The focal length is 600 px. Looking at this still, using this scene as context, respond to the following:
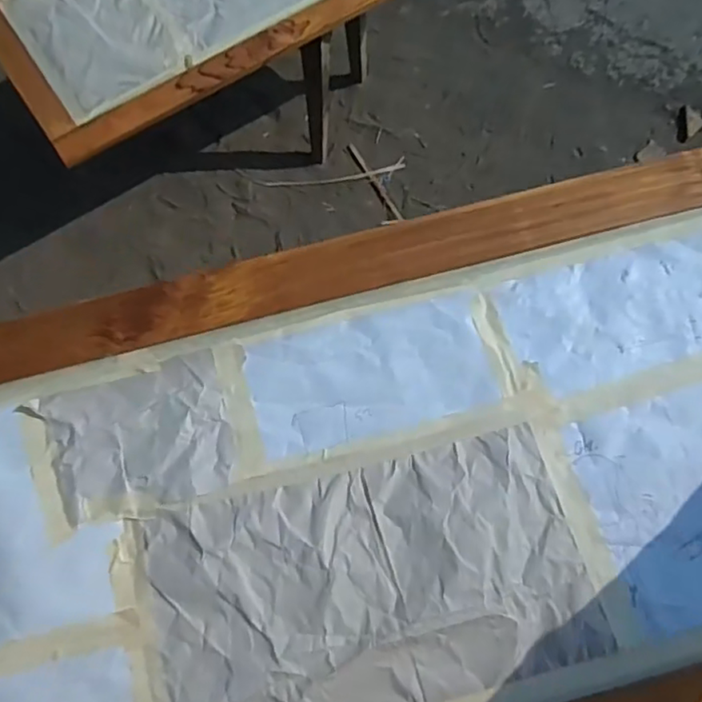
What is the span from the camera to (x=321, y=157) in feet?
4.92

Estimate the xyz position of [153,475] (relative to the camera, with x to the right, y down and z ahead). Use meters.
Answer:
(-0.167, 0.106, 0.495)

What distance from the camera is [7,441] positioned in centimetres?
49.8

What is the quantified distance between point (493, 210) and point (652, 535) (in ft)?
1.02

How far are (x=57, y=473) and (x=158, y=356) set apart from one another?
0.13 metres

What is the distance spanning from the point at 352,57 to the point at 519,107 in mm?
477

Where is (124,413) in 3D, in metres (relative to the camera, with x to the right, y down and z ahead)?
(-0.197, 0.055, 0.507)

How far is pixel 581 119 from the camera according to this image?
65.30 inches

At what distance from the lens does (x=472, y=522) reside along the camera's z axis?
482 mm

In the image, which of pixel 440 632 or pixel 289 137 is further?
pixel 289 137

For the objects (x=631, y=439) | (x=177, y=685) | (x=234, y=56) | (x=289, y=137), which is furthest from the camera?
(x=289, y=137)

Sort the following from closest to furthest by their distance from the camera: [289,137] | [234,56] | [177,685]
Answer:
[177,685]
[234,56]
[289,137]

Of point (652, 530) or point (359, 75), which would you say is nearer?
point (652, 530)

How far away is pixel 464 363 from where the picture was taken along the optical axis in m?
0.53

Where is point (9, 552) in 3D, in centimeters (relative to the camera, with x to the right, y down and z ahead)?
(-28.2, 16.6, 47.7)

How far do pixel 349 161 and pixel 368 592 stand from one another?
128.4cm

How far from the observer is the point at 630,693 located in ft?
1.52

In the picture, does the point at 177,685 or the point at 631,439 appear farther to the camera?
the point at 631,439

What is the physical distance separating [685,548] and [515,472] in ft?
0.47

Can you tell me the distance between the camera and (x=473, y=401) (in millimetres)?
518

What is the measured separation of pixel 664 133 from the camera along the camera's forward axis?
1670 millimetres

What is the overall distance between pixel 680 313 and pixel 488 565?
27.9cm

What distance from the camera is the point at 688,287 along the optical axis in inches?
21.41
